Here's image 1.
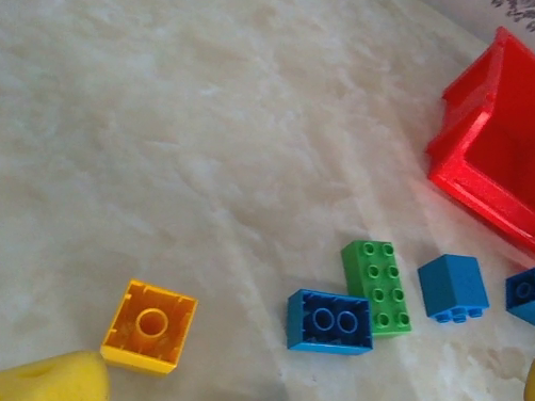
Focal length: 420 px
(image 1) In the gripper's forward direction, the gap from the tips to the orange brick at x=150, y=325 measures 80 millimetres.
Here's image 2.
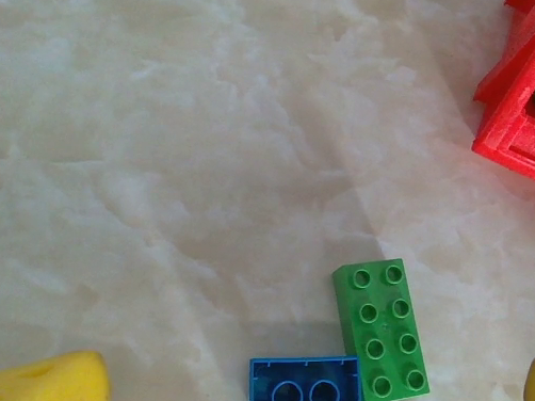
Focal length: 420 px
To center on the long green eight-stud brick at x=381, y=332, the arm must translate right.
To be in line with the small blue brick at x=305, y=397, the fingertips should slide 5 millimetres left.
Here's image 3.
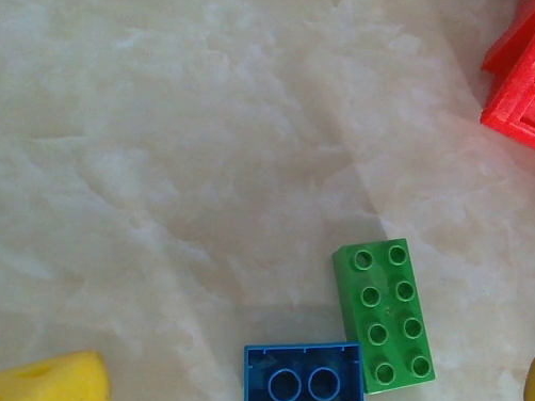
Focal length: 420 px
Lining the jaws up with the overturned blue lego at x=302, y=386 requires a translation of 6 millimetres left and 61 millimetres down.
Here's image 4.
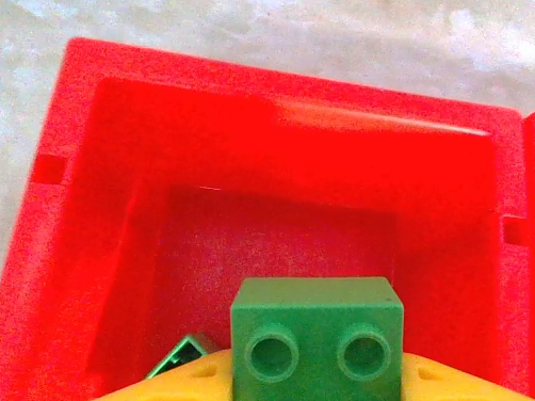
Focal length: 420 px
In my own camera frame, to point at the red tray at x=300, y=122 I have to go up.
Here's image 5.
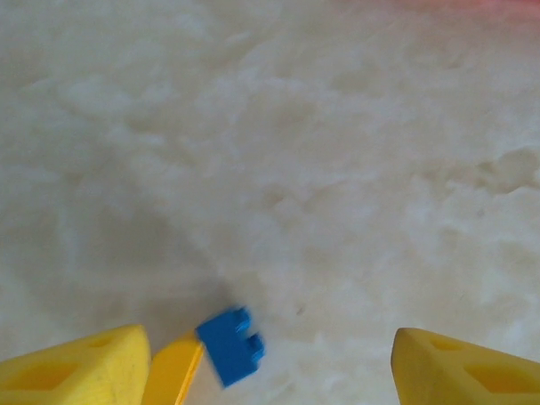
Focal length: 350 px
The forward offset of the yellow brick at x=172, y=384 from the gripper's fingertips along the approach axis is 42 millimetres.
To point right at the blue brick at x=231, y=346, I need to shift 19 millimetres left and 57 millimetres down.
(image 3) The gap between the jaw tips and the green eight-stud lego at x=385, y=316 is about 93 millimetres.
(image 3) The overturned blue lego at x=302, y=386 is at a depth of 168 millimetres.
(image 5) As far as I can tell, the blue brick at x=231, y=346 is 167 millimetres from the camera.
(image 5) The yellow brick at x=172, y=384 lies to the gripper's left.
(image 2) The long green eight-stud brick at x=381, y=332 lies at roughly 193 millimetres from the camera.
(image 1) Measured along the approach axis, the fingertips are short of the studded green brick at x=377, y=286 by 159 millimetres.
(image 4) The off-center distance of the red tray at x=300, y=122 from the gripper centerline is 5 millimetres left.
